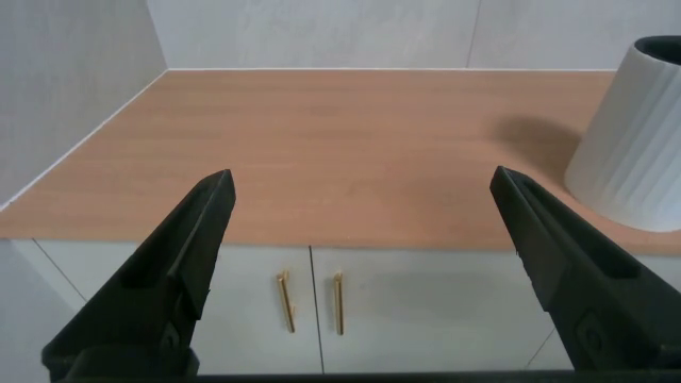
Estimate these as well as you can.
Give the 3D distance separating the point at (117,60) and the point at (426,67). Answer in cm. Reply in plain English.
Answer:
I get 73.6 cm.
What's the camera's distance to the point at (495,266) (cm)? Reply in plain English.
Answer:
It's roughly 49.0 cm from the lens.
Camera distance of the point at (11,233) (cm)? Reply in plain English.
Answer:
Estimated at 46.2 cm.
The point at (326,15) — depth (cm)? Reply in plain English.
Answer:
Estimated at 84.0 cm.
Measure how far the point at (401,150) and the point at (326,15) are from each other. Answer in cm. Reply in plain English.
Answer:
My estimate is 45.3 cm.
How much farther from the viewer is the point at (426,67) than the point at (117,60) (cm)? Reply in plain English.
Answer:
The point at (426,67) is 18.3 cm farther back.
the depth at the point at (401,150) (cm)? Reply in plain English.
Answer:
Depth: 60.4 cm.
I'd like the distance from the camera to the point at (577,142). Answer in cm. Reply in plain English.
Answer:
It's 62.1 cm away.
